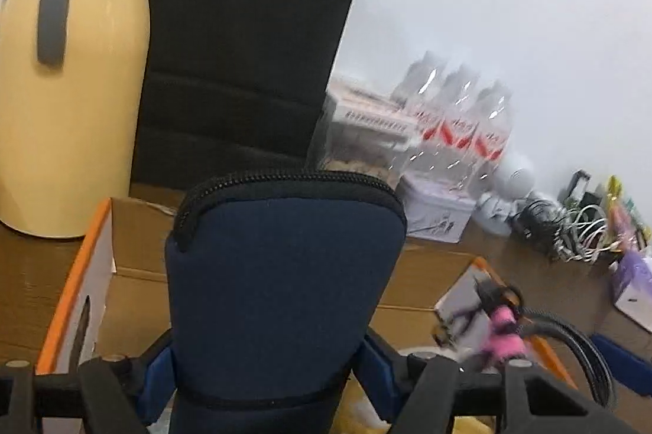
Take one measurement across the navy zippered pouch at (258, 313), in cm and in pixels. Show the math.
True size ≈ 5.6 cm
Edge pixels: (169, 314), (373, 312)
Apparent size = √((373 - 169)² + (314 - 312)²) = 204 px
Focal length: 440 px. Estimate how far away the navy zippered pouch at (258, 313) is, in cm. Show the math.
Depth = focal length · true size / apparent size = 440 · 5.6 / 204 = 12.1 cm
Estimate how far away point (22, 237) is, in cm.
34.7
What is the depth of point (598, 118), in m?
0.629
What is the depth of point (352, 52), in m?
0.554
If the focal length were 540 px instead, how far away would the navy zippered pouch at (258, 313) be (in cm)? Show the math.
Depth = focal length · true size / apparent size = 540 · 5.6 / 204 = 14.8 cm
